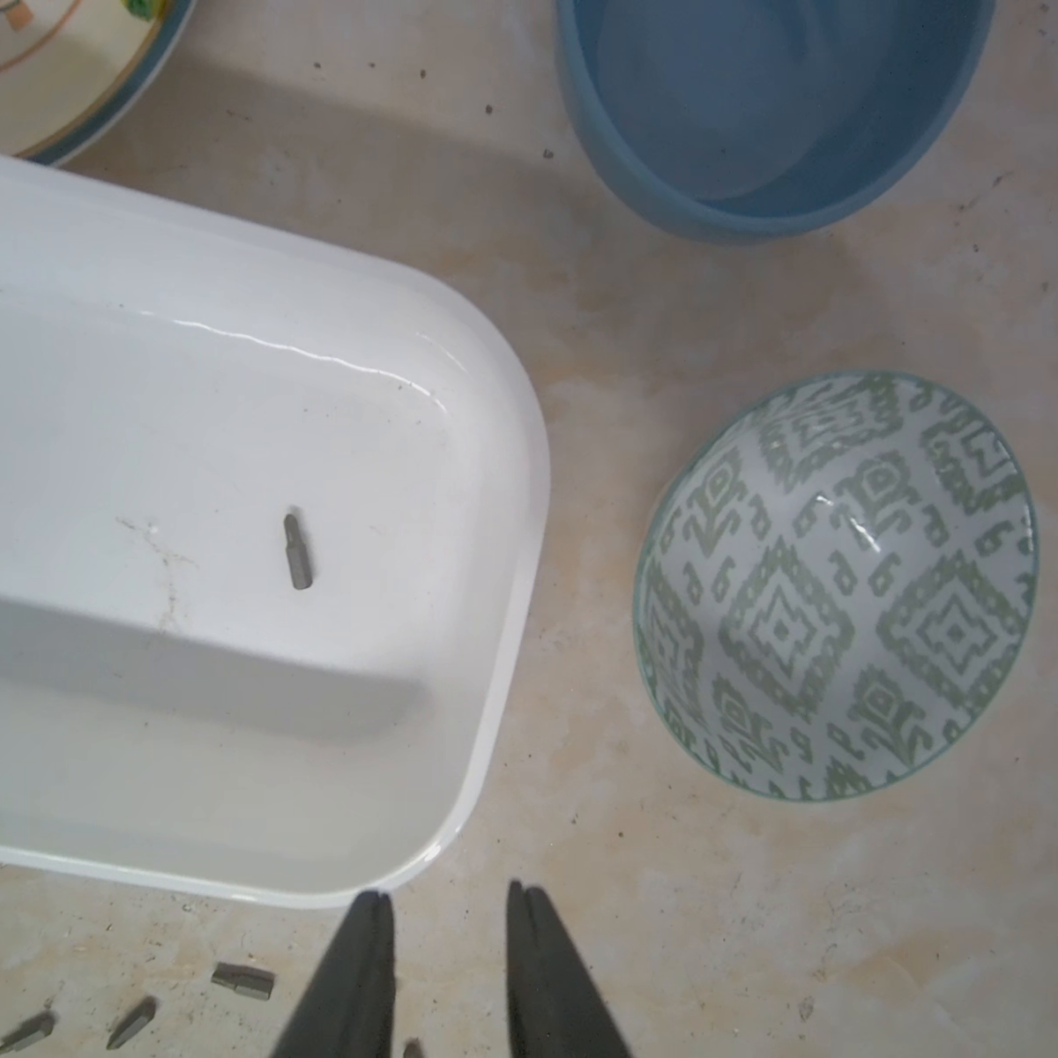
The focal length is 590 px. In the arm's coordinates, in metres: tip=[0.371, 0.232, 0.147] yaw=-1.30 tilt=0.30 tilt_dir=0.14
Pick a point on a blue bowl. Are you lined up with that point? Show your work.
Blue bowl: at (771, 100)
Where the gripper would land: (456, 647)
Offset right in the image ~ 0.102 m
Offset up in the image ~ 0.172 m
Image right, in the arm's axes = (cos(yaw), sin(yaw)) = (cos(-1.30), sin(-1.30)) = (0.267, -0.964)
Image up, in the arm's axes = (-sin(yaw), cos(yaw)) = (0.964, 0.267)
Move = offset right * image right + offset up * image up = 0.102 * (0.267, -0.964) + 0.172 * (0.964, 0.267) = (0.193, -0.052) m
New position = tip + move = (0.371, 0.232) + (0.193, -0.052) = (0.564, 0.180) m
Length of the move = sqrt(0.193**2 + (-0.052)**2) = 0.200 m
Lined up (within 0.02 m)? 0.200 >= 0.02, so no
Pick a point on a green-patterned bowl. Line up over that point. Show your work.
Green-patterned bowl: at (838, 584)
Where the gripper would land: (456, 647)
Offset right in the image ~ 0.138 m
Offset up in the image ~ 0.022 m
Image right, in the arm's axes = (cos(yaw), sin(yaw)) = (cos(-1.30), sin(-1.30)) = (0.267, -0.964)
Image up, in the arm's axes = (-sin(yaw), cos(yaw)) = (0.964, 0.267)
Move = offset right * image right + offset up * image up = 0.138 * (0.267, -0.964) + 0.022 * (0.964, 0.267) = (0.058, -0.127) m
New position = tip + move = (0.371, 0.232) + (0.058, -0.127) = (0.429, 0.105) m
Length of the move = sqrt(0.058**2 + (-0.127)**2) = 0.140 m
Lined up to begin with (within 0.02 m)? 0.140 >= 0.02, so no
